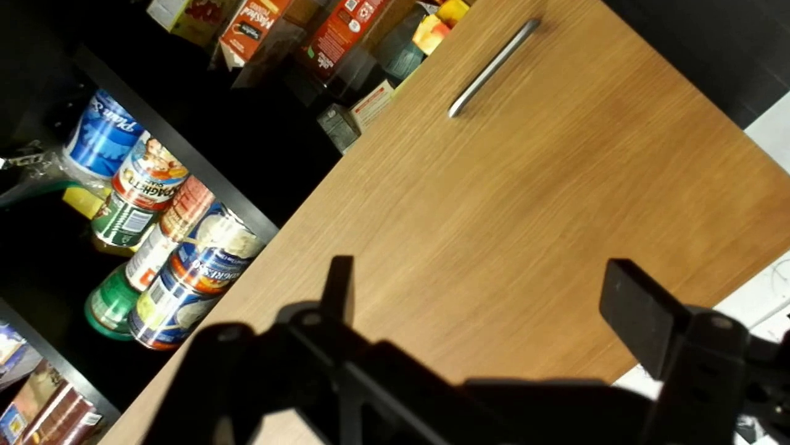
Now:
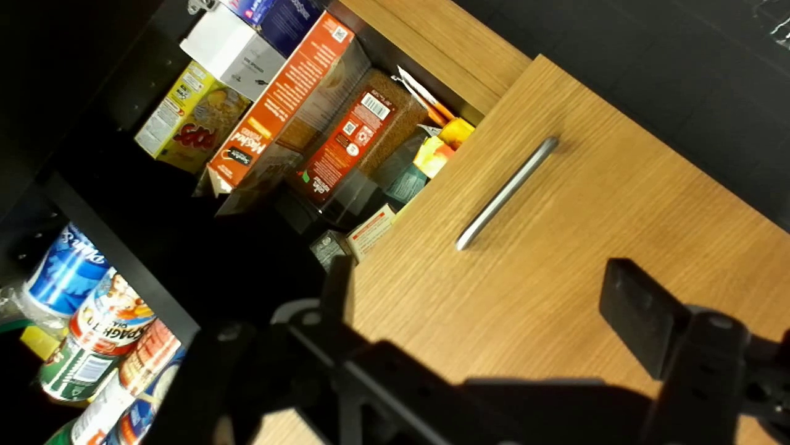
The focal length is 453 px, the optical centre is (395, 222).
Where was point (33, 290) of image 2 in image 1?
[73, 155]
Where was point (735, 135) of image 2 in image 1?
[714, 17]
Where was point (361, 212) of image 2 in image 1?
[361, 88]
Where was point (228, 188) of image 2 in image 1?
[241, 62]
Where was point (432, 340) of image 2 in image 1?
[425, 192]
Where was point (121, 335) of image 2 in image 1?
[158, 193]
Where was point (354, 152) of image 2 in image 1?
[356, 28]
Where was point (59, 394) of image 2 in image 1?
[111, 241]
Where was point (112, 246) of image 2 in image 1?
[146, 113]
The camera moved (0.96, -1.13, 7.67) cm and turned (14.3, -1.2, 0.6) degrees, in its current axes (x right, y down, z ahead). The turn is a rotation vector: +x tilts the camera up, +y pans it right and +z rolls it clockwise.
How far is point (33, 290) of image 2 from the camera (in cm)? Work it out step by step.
Match in image 1: (73, 155)
Lens distortion: small
With the camera's turn undone = (73, 155) rotated by (-14.3, 1.2, -0.6) degrees = (88, 272)
Shift in x = 88 − 33 = 55 px
Pixels from centre = 88 − 395 = -307 px
Depth = (focal length × move right − pixels from centre × move ahead) / shift = (453 × 0.96 − (-307) × 7.67) / 55 = (434.88 − (-2354.69)) / 55 = 2789.57 / 55 = 50.7 cm
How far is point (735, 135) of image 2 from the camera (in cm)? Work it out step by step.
Match in image 1: (714, 17)
Lens distortion: small
With the camera's turn undone = (714, 17) rotated by (-14.3, 1.2, -0.6) degrees = (702, 137)
Shift in x = 702 − 735 = -33 px
Pixels from centre = 702 − 395 = 307 px
Depth = (focal length × move right − pixels from centre × move ahead) / shift = (453 × 0.96 − 307 × 7.67) / (-33) = (434.88 − 2354.69) / (-33) = -1919.81 / (-33) = 58.2 cm
